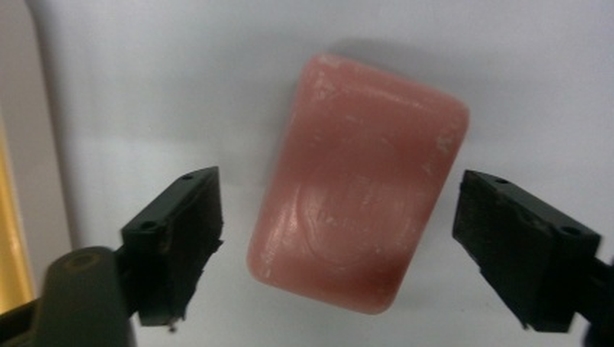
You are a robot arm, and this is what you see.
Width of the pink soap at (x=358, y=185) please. approx. 5.0cm
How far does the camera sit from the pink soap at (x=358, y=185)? approx. 9.4cm
